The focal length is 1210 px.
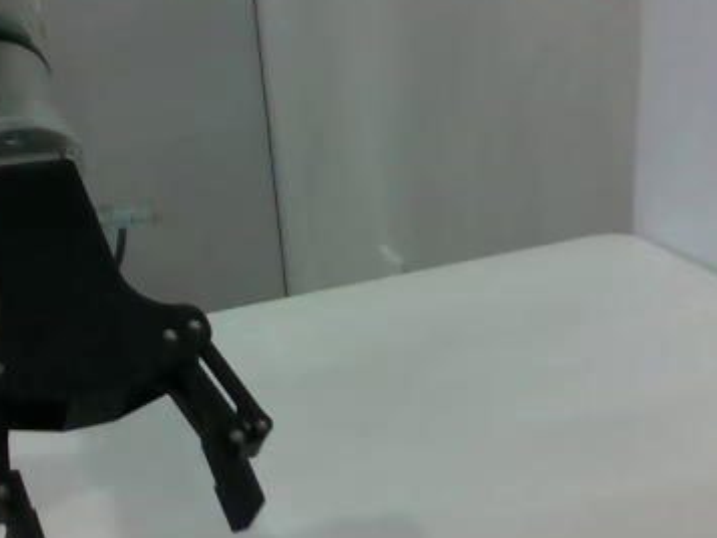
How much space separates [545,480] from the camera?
1.924 ft

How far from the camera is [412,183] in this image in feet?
5.340

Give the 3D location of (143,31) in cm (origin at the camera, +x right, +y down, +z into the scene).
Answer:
(-33.4, -37.0, 189.5)

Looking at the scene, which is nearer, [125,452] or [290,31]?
[125,452]

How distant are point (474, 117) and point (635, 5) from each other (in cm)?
33.8

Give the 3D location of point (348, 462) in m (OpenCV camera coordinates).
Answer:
(-0.005, 0.098, 0.608)

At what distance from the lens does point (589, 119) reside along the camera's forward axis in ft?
3.963

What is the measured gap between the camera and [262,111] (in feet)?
6.758

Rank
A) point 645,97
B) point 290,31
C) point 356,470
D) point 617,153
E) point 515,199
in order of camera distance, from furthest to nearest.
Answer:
point 290,31, point 515,199, point 617,153, point 645,97, point 356,470

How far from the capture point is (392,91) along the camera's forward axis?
163.7cm

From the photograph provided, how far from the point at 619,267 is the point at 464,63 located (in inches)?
25.70

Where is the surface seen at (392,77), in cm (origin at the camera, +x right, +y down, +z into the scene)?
(4.4, -25.3, 162.9)

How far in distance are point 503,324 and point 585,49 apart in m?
0.520

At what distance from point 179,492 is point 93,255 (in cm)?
21.1

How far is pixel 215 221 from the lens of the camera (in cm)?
205.7

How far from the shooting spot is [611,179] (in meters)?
1.189

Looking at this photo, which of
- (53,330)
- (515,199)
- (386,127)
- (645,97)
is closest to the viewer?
(53,330)

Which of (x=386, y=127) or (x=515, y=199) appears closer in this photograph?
(x=515, y=199)

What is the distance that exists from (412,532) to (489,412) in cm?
12.1

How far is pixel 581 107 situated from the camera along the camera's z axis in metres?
1.220

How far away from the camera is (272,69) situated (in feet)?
6.806

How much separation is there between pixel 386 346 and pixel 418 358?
2.5 centimetres

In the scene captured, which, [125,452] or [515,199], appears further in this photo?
[515,199]
